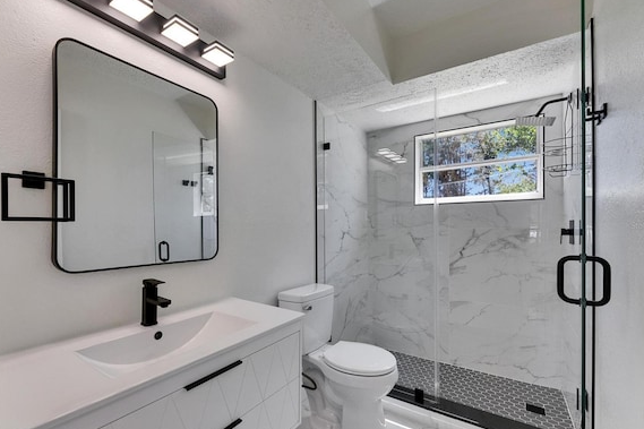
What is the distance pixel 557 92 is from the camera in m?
2.49

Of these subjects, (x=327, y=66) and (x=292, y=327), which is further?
(x=327, y=66)

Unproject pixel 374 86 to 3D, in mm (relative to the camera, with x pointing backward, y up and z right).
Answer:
(-2346, 911, 367)

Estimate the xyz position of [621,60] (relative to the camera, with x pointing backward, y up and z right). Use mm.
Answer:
(-1102, 498, 971)

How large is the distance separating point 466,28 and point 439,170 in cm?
115

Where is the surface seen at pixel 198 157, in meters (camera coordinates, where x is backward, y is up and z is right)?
(-1.60, 0.28, -0.62)

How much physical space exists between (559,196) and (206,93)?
2.57 metres

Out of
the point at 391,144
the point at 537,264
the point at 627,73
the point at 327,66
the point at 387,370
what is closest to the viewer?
the point at 627,73

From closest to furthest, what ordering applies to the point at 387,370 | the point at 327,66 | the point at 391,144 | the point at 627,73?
the point at 627,73 < the point at 387,370 < the point at 327,66 < the point at 391,144

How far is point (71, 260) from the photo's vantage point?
44.0 inches

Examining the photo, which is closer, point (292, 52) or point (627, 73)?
point (627, 73)

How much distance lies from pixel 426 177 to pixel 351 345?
5.12ft

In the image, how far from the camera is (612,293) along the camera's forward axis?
48.3 inches

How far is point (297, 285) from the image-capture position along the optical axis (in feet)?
7.35

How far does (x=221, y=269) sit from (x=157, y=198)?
496 millimetres

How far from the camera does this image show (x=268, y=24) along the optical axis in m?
1.61

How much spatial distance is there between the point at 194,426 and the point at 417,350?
2319 millimetres

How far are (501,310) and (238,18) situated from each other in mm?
2745

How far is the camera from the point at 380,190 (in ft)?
9.77

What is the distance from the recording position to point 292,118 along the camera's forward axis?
229 centimetres

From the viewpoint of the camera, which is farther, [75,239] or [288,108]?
[288,108]

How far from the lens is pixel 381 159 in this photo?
9.86 ft

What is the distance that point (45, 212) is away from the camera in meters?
1.06
